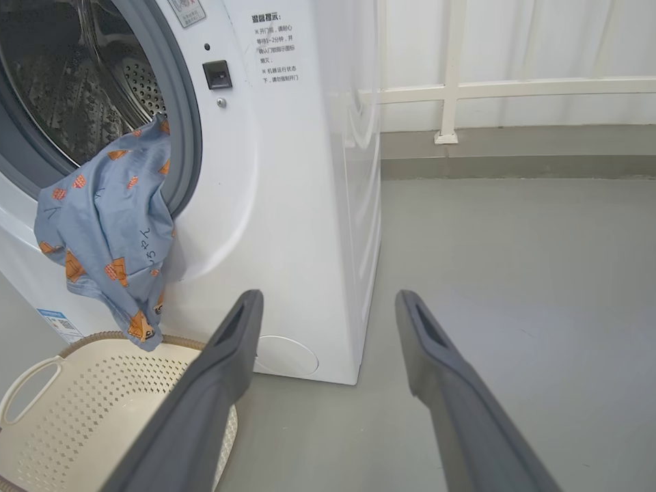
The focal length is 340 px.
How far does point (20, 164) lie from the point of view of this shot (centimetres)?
40.3 cm

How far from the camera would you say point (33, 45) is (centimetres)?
43.6 cm

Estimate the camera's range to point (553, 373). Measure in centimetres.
50.4 cm

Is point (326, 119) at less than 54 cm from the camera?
yes

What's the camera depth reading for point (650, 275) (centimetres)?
62.5 cm

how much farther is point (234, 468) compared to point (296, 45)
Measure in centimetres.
21.5 cm

